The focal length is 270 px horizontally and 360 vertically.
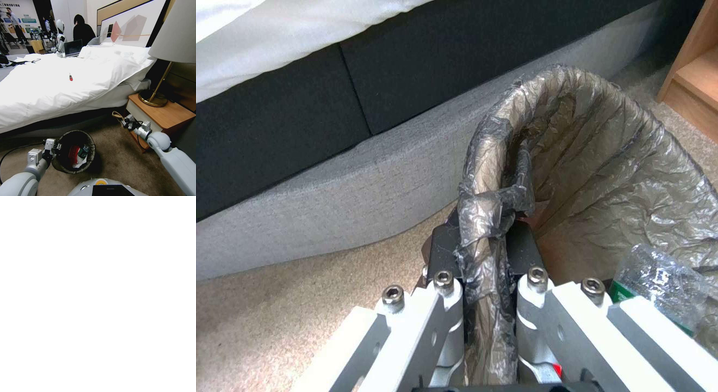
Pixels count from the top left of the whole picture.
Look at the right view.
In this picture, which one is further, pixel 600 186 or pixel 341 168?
pixel 341 168

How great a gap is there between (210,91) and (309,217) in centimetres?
18.4

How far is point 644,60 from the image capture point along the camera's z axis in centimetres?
65.9

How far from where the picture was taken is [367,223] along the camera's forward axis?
471 millimetres

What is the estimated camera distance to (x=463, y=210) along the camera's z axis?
11.2 centimetres

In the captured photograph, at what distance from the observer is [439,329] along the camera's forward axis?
0.088m

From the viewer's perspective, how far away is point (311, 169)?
1.270 ft

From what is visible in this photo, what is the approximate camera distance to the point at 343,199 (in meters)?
0.419

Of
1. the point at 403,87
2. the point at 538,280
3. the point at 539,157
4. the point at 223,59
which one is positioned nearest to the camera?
the point at 538,280

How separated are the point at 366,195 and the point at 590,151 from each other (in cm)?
34.3

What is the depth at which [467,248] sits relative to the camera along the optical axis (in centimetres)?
10.7

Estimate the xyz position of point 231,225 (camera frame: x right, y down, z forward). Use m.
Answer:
(-0.330, 0.030, 0.385)

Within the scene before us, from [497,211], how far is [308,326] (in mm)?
449

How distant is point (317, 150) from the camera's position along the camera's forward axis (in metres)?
0.368

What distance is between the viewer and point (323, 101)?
13.14 inches

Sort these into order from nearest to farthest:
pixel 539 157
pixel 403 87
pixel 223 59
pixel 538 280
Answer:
pixel 538 280, pixel 539 157, pixel 223 59, pixel 403 87

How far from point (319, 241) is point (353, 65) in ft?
0.820

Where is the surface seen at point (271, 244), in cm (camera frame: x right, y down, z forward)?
(-30.3, 5.7, 43.2)

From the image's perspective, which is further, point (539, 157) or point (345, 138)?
point (345, 138)

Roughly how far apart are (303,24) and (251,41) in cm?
4.8

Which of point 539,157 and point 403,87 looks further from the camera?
point 403,87

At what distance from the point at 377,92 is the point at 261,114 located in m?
0.137

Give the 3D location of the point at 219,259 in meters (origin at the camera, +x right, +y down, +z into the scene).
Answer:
(-0.385, 0.075, 0.428)
